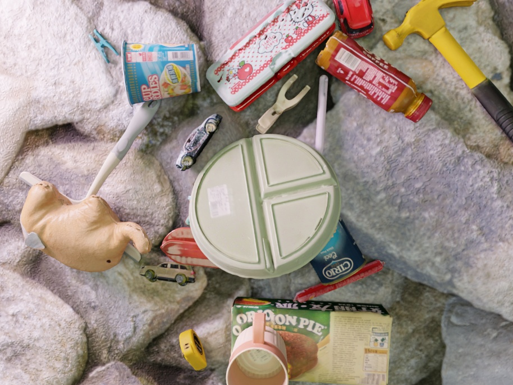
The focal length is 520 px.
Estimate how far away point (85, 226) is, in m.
0.760
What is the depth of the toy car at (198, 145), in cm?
80.0
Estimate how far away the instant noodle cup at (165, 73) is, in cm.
77.8
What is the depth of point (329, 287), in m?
0.791
